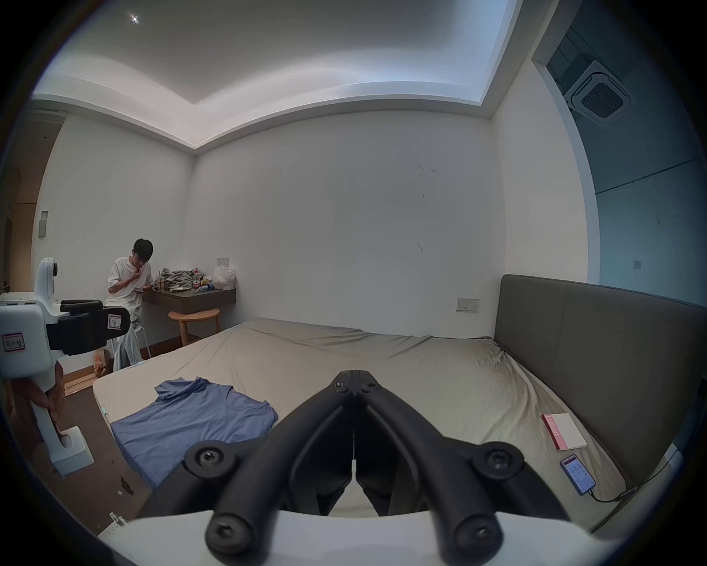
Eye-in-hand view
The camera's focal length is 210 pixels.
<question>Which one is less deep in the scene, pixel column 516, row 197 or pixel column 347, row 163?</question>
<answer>Pixel column 516, row 197</answer>
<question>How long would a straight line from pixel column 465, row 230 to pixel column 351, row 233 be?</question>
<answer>Approximately 0.85 m</answer>
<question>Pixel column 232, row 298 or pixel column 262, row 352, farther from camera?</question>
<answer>Pixel column 232, row 298</answer>
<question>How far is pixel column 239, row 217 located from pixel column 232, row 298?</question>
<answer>Approximately 0.77 m</answer>
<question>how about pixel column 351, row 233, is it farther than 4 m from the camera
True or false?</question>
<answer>False</answer>
